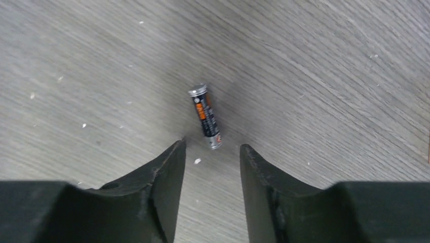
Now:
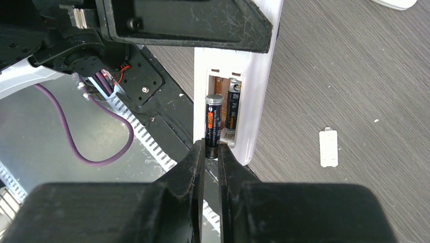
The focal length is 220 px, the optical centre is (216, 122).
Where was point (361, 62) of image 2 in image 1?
[113, 61]
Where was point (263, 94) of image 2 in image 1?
moved
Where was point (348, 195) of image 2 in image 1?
on the gripper
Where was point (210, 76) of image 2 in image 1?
out of view
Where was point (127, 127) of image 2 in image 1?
out of view
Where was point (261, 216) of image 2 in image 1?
on the gripper
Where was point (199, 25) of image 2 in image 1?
moved
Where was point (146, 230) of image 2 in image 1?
on the gripper
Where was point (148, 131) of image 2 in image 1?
out of view
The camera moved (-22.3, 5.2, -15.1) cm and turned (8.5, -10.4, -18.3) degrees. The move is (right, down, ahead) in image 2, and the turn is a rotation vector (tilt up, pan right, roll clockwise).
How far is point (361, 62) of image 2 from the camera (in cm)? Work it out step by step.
In image 1: (113, 61)
Lens distortion: small
With the camera's turn undone = (113, 61) rotated by (-8.5, 10.4, 18.3) degrees = (177, 77)
Shift in x = 177 - 361 = -184 px
Pixels from centre = 177 - 216 = -39 px
Depth = (focal length * move right - pixels from centre * move ahead) / shift = (220 * (-22.3) - (-39) * (-15.1)) / (-184) = (-4906 - 588.9) / (-184) = -5494.9 / (-184) = 29.9 cm
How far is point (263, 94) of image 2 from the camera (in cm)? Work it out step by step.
In image 1: it moved, so can't triangulate
Estimated depth: about 13.8 cm
